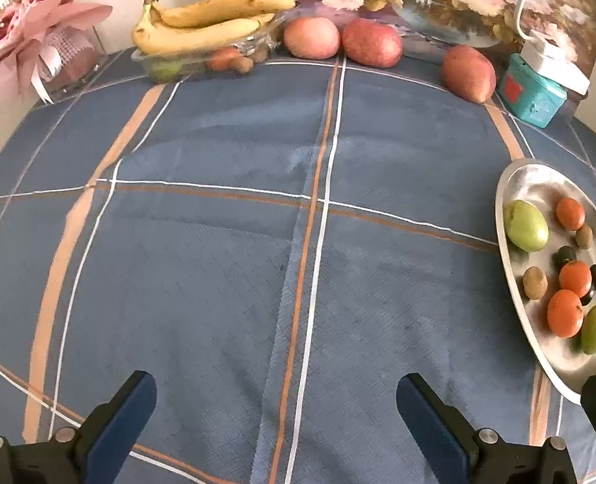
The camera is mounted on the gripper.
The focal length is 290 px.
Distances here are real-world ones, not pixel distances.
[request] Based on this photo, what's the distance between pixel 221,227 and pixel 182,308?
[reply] roughly 6.7cm
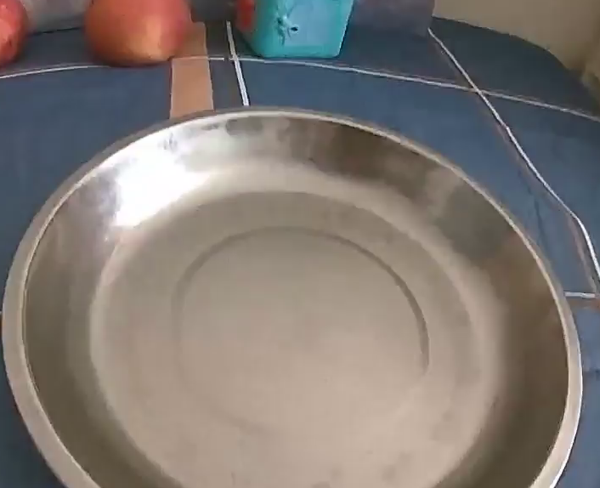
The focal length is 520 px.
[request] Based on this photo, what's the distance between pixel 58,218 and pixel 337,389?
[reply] roughly 13.6cm
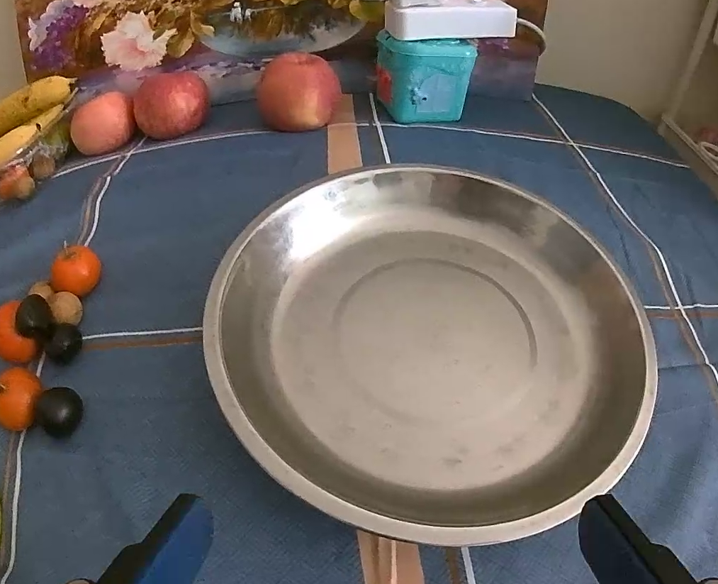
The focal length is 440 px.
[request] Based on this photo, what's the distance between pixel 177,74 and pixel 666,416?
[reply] roughly 48.7cm
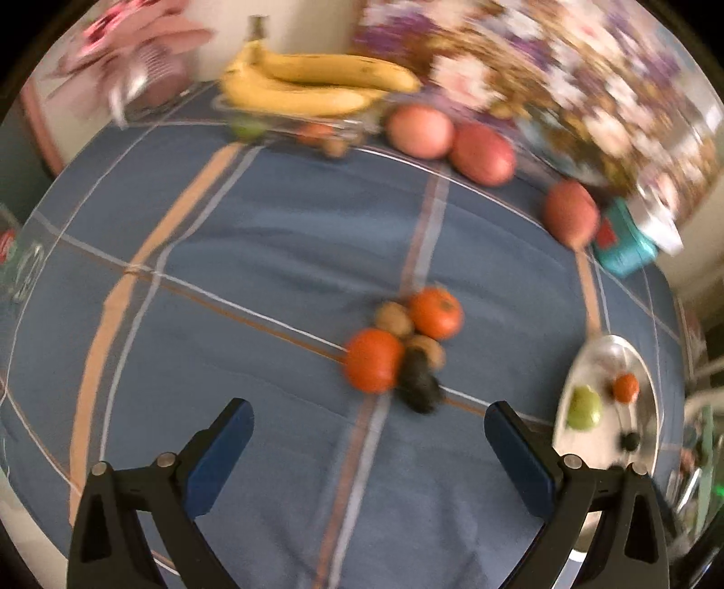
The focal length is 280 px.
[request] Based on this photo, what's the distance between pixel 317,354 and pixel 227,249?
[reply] roughly 11.1cm
